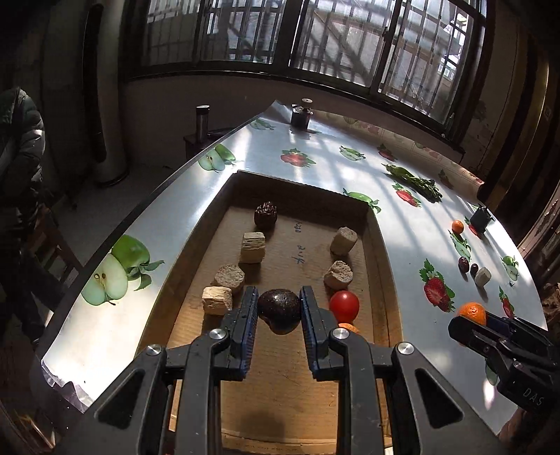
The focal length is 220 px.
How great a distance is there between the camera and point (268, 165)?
0.39m

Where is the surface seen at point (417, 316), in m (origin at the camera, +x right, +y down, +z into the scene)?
(0.169, 0.098, 0.210)

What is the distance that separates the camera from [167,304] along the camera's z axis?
0.15 meters

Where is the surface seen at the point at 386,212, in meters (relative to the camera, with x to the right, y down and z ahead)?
(0.192, -0.041, 0.350)

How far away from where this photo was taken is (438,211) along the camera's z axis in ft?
1.35

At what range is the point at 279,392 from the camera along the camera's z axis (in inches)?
5.46

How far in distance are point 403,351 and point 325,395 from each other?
12.1 cm

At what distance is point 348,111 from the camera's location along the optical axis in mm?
1083

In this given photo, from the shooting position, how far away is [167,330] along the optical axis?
15.2 centimetres

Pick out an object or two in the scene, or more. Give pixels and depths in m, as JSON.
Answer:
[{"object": "wrinkled red date", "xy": [265, 214], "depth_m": 0.250}, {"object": "dark round fruit", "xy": [279, 310], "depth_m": 0.108}, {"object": "cardboard box", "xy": [380, 245], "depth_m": 0.239}, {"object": "tomato", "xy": [344, 305], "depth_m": 0.179}]

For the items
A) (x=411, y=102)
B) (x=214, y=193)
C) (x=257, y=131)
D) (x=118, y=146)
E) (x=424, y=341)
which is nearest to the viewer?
(x=424, y=341)

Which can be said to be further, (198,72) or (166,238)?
(198,72)

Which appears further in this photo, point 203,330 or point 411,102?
point 411,102

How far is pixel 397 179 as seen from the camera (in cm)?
47.6

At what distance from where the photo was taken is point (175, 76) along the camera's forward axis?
1.06 metres

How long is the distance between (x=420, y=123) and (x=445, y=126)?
261 millimetres

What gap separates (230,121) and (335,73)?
76.9 cm

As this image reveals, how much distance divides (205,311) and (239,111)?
136.5cm
